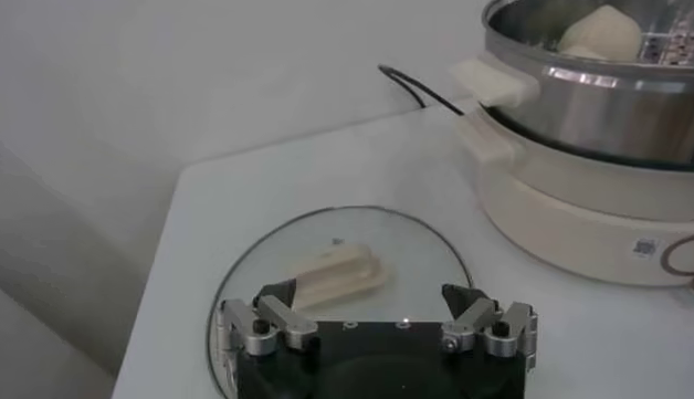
Estimate the real-world distance between the steamer at (592, 129) and the spot at (217, 28). Reply in plain English.
Answer:
approx 0.504 m
How far off is the spot at (59, 123) from whoever took this picture? Reply in plain English.
Answer:
I'd estimate 0.565 m.
Distance, the spot at (22, 52) to the spot at (563, 118)? Reply in plain English.
Answer:
I get 0.671 m.
Where along the depth axis is the steamer at (592, 129), counting from the camera? Reply in plain English.
Answer:
It's roughly 0.276 m from the lens.
What distance separates the spot at (198, 34) from the camera? Reply in plain English.
Answer:
It's roughly 0.537 m from the lens.
Tell me how far into the scene the spot at (654, 294) sits, measured from the camera. Reply in plain English.
Answer:
I'd estimate 0.340 m.
What's the length of the vector from the spot at (654, 294) to the spot at (59, 123)? Reply in plain English.
Answer:
Close to 0.803 m.
The spot at (407, 85) is how far from the spot at (198, 34)? Reply in plain English.
Answer:
I get 0.349 m.
